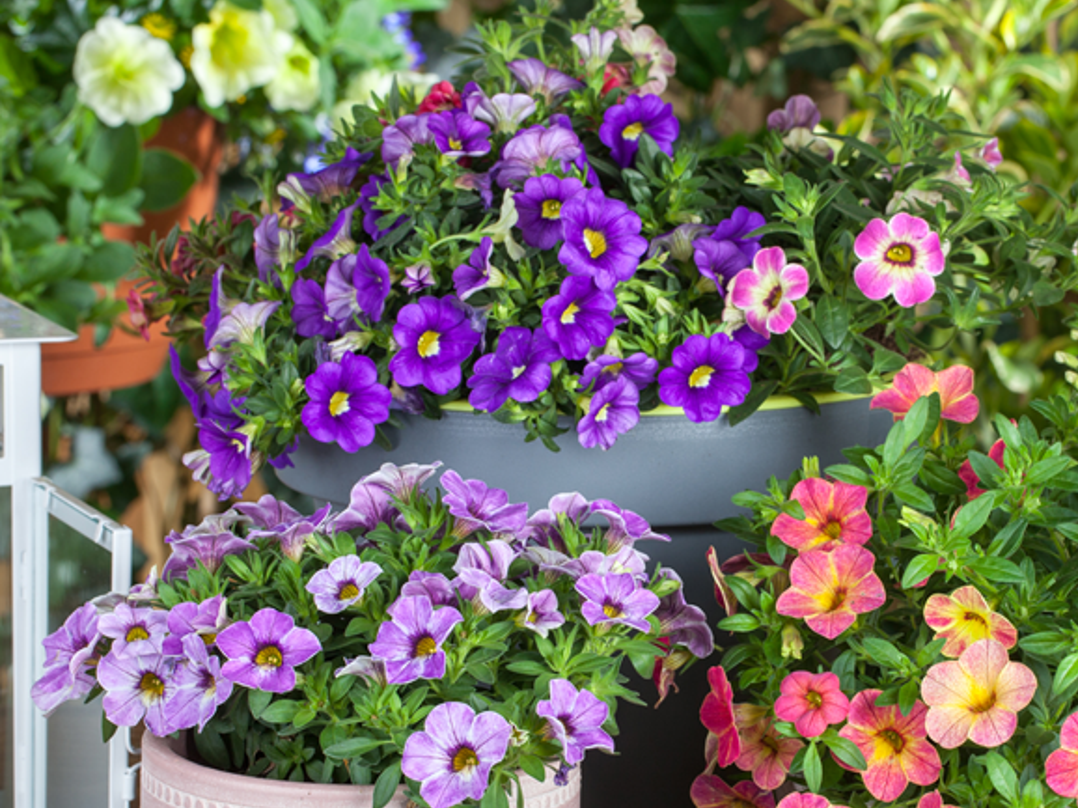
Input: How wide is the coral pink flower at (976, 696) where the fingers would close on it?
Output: A grasp on the coral pink flower at (976, 696) requires a jaw opening of about 3.5 cm.
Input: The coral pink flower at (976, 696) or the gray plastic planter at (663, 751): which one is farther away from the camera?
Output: Of the two, the coral pink flower at (976, 696) and the gray plastic planter at (663, 751), the farther is the gray plastic planter.
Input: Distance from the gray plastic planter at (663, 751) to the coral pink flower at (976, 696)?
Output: The vector from the coral pink flower at (976, 696) to the gray plastic planter at (663, 751) has a length of 17.3 cm.
